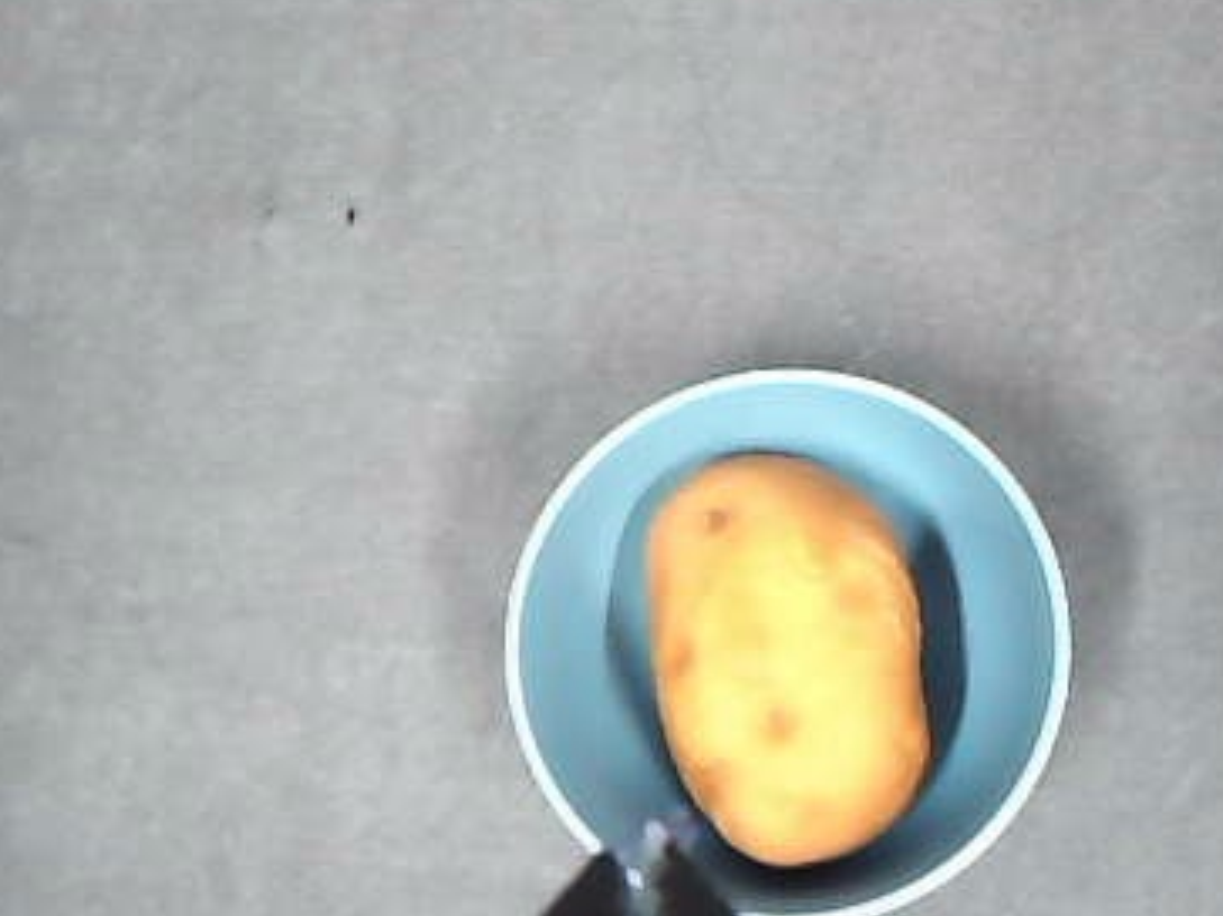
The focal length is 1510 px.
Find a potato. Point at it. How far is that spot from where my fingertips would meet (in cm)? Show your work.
Where the fingertips would meet: at (648, 884), depth ≈ 13.4 cm
Potato: at (776, 570), depth ≈ 32.3 cm
Forward = object depth - fingertip depth = 32.3 - 13.4 = 18.9 cm
Right of the fingertips ≈ 2.7 cm
Down from the fingertips ≈ -3.0 cm
Total distance = sqrt(forward^2 + right^2 + down^2) = sqrt(18.9^2 + 2.7^2 + (-3.0)^2) = 19.3 cm
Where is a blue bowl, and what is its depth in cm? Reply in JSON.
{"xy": [971, 530], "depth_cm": 34.4}
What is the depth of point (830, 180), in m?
0.396
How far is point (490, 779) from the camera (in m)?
0.386
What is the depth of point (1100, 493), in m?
0.371
